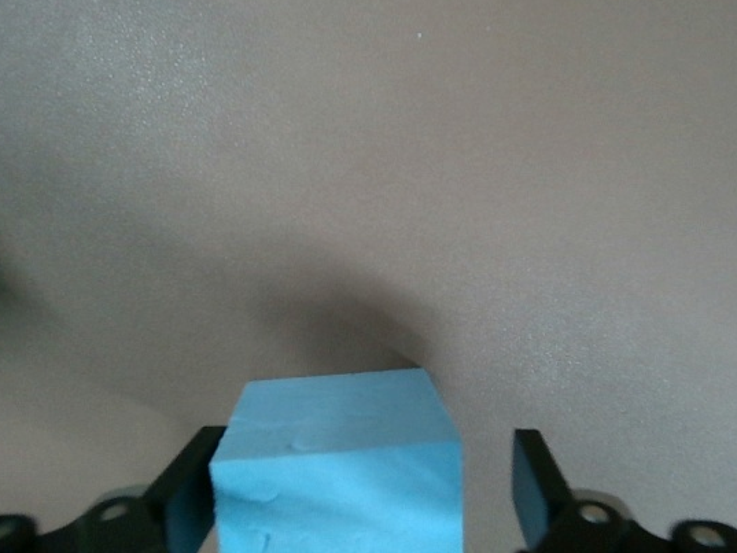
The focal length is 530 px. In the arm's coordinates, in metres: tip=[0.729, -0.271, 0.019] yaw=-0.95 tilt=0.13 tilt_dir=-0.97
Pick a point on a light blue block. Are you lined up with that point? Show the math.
Light blue block: pixel (336, 469)
Where the gripper would land: (370, 463)
Offset right in the image ≈ -0.011 m
Offset up in the image ≈ 0.016 m
Image right, in the arm's axes = (cos(yaw), sin(yaw)) = (cos(-0.95), sin(-0.95)) = (0.582, -0.813)
Image up, in the arm's axes = (-sin(yaw), cos(yaw)) = (0.813, 0.582)
Move = offset right × image right + offset up × image up = -0.011 × (0.582, -0.813) + 0.016 × (0.813, 0.582) = (0.007, 0.018) m
New position = tip + move = (0.729, -0.271) + (0.007, 0.018) = (0.736, -0.253) m
Length of the move = √(0.007² + 0.018²) = 0.019 m
Lined up (within 0.02 m)? 0.019 < 0.02, so yes
